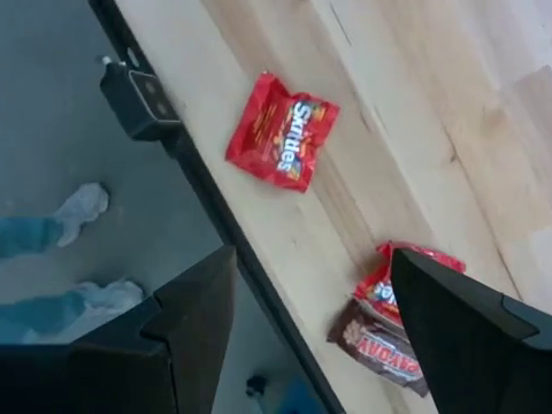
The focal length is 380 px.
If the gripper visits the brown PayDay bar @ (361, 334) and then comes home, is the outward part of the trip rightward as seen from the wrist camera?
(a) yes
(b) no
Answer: (a) yes
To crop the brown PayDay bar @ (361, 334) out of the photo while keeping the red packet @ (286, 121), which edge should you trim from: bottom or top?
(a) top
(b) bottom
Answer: (b) bottom
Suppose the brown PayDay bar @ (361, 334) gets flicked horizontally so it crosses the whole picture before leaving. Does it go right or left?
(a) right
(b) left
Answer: (b) left
